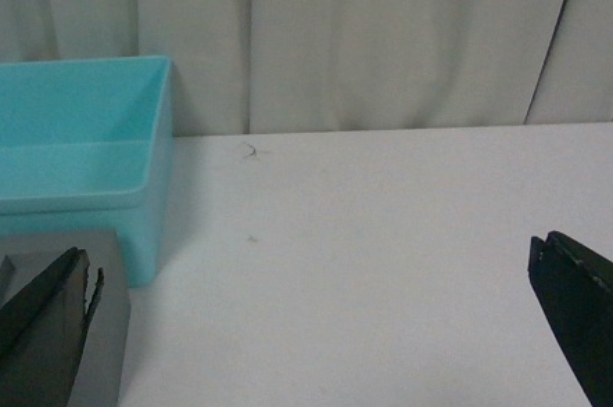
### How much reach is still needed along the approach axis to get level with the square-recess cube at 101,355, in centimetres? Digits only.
14.0

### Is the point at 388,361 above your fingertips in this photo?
no

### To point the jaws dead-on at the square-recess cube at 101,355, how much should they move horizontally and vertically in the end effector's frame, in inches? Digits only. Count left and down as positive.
[3.7, 8.3]

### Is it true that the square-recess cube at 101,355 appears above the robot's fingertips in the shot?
no

